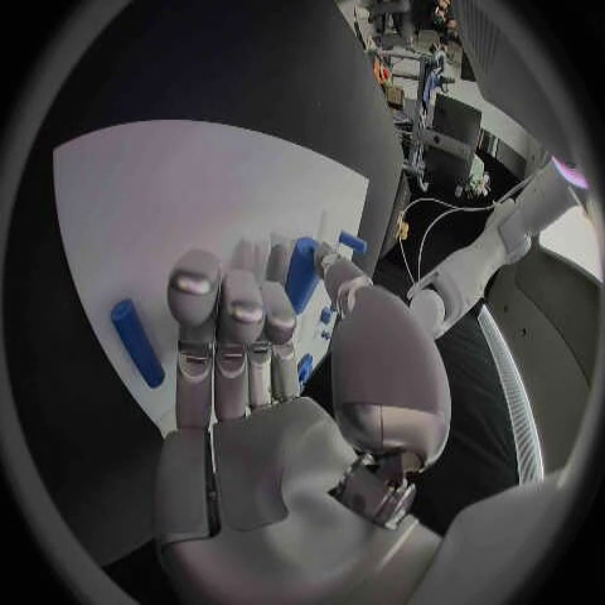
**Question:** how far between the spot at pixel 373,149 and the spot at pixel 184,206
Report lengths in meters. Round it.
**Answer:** Roughly 0.32 m in a straight line.

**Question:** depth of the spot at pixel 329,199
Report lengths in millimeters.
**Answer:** About 194 mm from the camera.

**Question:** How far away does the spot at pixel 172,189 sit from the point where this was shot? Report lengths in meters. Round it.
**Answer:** 0.07 m, roughly.

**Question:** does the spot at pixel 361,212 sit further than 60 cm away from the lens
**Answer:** no

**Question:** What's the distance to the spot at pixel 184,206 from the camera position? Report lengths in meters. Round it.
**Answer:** It's 0.08 m away.

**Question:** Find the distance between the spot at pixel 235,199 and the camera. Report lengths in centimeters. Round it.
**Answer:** Depth: 10 cm.

